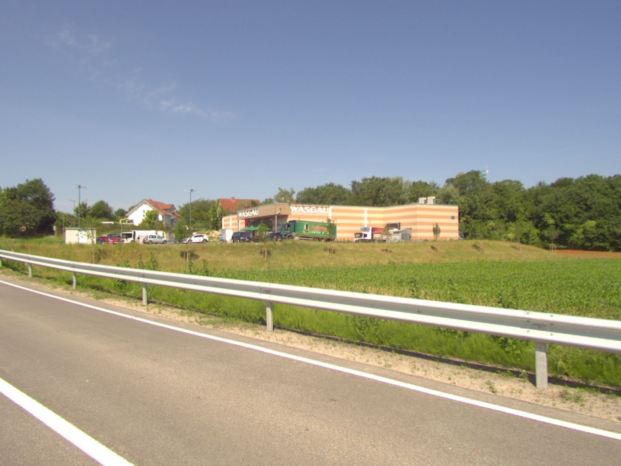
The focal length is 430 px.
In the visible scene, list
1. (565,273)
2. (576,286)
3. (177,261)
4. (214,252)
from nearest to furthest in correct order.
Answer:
(576,286), (565,273), (177,261), (214,252)

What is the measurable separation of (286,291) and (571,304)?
16.3 metres

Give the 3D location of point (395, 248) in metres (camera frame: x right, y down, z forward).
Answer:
(13.15, 2.28, 68.48)

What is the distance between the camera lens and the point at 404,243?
7092cm

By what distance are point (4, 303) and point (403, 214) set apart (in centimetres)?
7620

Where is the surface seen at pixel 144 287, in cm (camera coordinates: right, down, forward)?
(-418, 135, 1059)

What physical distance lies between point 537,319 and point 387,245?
48820 mm

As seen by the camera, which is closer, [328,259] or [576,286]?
[576,286]

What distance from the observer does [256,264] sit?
172 ft

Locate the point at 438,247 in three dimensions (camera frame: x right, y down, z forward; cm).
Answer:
(2073, 230, 7263)

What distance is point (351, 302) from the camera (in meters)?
25.3

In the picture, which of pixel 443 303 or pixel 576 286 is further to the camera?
pixel 576 286

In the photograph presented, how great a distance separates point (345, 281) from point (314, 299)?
29.8 ft

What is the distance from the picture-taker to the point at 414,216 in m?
78.8

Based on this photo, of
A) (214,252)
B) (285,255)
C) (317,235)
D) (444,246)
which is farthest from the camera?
(444,246)

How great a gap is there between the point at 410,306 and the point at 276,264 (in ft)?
105

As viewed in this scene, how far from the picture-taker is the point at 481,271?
4744 centimetres

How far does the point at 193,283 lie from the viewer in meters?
8.41

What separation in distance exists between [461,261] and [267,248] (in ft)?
98.0

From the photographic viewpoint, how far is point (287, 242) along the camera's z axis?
213 ft

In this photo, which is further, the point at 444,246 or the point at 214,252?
the point at 444,246

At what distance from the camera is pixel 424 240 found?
7892 cm

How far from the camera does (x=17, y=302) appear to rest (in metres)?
9.03
